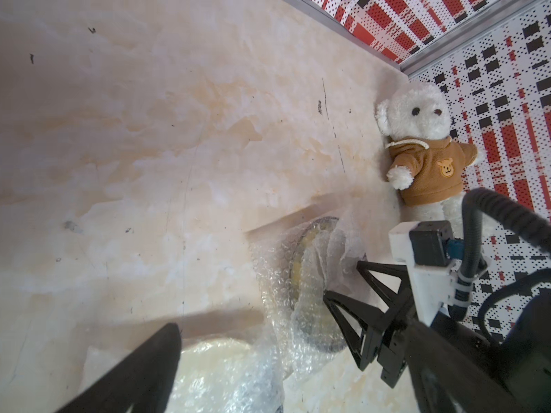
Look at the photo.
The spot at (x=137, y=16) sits two hundred twenty-two millimetres from the camera.
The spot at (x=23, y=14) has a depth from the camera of one hundred seventy-eight millimetres.
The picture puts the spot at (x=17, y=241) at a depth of one hundred fifty-seven millimetres.
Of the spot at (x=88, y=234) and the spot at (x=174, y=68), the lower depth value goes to the spot at (x=88, y=234).
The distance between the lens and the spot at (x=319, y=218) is three hundred twelve millimetres.
